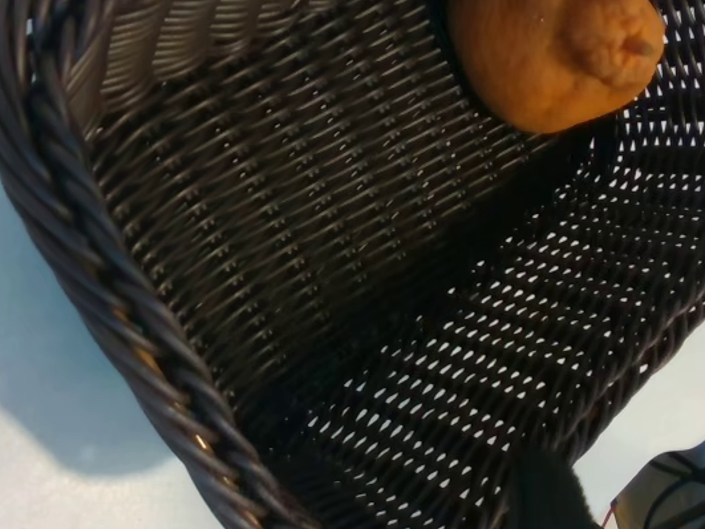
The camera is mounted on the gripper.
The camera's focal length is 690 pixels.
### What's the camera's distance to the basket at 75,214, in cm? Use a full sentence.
From where the picture was taken, the basket at 75,214 is about 14.2 cm away.

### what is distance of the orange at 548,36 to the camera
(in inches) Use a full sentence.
The camera is separated from the orange at 548,36 by 8.9 in.

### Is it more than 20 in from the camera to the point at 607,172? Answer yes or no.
no

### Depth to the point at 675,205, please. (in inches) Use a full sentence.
The camera sees the point at 675,205 at a depth of 10.9 in.

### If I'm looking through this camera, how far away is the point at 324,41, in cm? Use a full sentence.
From the lens, the point at 324,41 is about 23.4 cm away.

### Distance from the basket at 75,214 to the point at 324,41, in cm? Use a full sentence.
The distance from the point at 324,41 to the basket at 75,214 is 12.2 cm.

